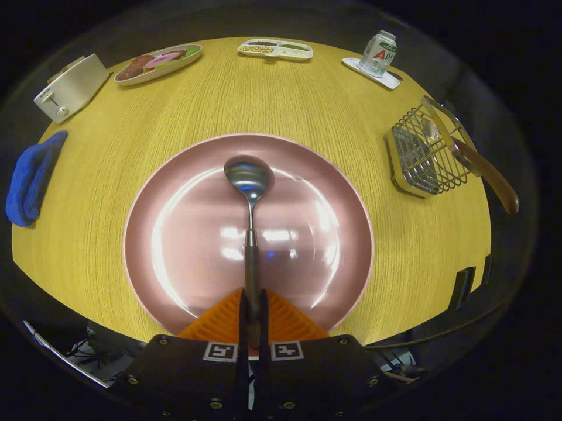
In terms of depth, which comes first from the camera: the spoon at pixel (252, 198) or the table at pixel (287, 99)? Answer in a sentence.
Between the spoon at pixel (252, 198) and the table at pixel (287, 99), the one closer to the camera is the spoon.
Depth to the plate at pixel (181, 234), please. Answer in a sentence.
The depth of the plate at pixel (181, 234) is 137 millimeters.
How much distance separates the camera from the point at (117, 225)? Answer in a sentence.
In camera coordinates, the point at (117, 225) has a depth of 133 millimeters.
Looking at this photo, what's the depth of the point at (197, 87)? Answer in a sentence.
Measured from the camera, the point at (197, 87) is 197 millimeters away.
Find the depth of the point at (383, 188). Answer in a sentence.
The distance between the lens and the point at (383, 188) is 191 millimeters.
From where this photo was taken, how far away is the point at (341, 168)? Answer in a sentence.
The point at (341, 168) sits 190 millimeters from the camera.
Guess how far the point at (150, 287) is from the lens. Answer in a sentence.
In camera coordinates, the point at (150, 287) has a depth of 110 millimeters.
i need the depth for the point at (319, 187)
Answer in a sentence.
The photo places the point at (319, 187) at a depth of 164 millimeters.
